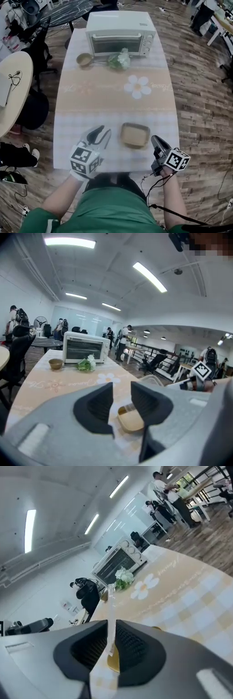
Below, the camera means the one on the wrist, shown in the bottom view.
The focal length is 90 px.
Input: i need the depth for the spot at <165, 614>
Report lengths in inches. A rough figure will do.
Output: about 9 inches
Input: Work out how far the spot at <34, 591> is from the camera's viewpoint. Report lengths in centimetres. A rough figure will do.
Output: about 221 centimetres
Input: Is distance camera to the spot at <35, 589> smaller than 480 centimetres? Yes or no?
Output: yes
